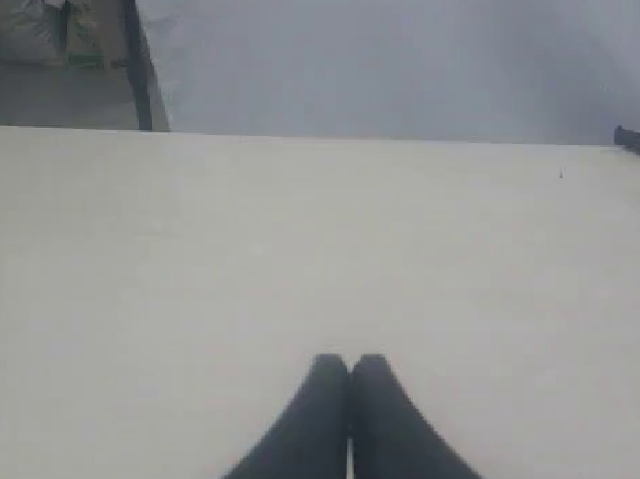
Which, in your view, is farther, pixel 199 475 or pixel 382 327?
pixel 382 327

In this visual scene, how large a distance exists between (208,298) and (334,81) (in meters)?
0.554

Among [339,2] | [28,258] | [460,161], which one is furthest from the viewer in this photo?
[339,2]

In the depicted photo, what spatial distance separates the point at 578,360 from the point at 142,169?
0.431 meters

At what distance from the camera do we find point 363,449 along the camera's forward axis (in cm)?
8.7

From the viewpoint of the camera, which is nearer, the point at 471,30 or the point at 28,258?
the point at 28,258

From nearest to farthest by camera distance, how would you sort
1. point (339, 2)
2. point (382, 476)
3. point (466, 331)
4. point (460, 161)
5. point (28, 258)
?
point (382, 476), point (466, 331), point (28, 258), point (460, 161), point (339, 2)

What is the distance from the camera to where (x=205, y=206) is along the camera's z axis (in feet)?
1.901

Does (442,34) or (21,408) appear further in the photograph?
(442,34)

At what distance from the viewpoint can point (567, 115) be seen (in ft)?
3.051

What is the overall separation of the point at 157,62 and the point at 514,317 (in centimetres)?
70.1

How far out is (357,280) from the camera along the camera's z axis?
475mm

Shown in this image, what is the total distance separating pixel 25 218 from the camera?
21.88 inches

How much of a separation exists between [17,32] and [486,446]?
2990 mm

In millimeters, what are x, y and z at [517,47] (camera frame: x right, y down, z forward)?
(264, -257, 894)

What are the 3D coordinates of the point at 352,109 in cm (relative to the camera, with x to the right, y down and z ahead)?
(4.6, -18.5, 95.5)

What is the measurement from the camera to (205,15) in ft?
3.012

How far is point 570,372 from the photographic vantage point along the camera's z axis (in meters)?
0.387

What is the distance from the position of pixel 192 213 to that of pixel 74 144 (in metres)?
0.198

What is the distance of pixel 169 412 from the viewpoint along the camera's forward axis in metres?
0.366

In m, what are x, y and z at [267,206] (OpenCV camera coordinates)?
(-0.045, -0.028, 0.579)

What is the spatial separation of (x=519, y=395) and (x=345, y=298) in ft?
0.444

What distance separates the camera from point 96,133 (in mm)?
720
